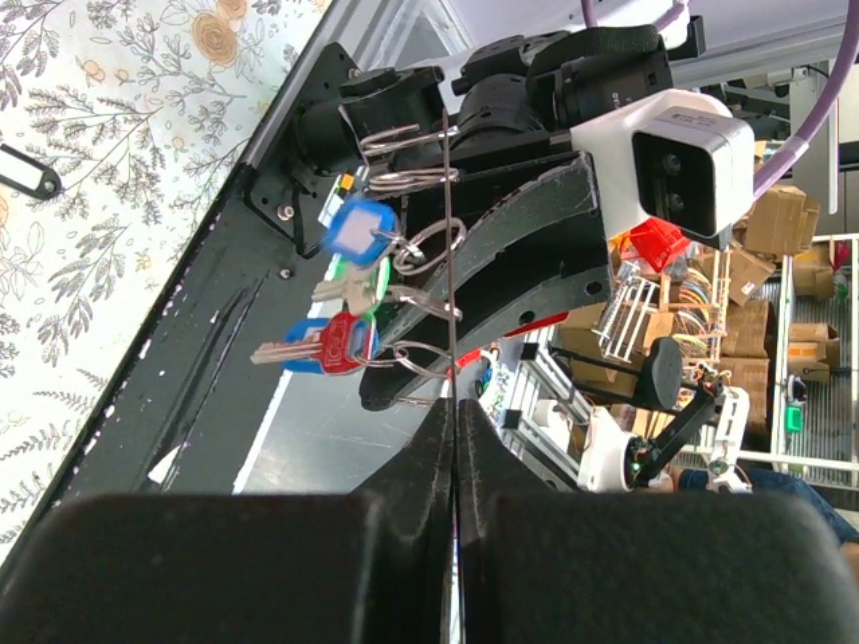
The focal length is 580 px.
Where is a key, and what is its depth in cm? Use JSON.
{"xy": [360, 235], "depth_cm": 23.1}
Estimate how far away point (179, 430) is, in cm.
43.5
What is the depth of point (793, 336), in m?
3.959
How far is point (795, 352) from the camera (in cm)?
386.4
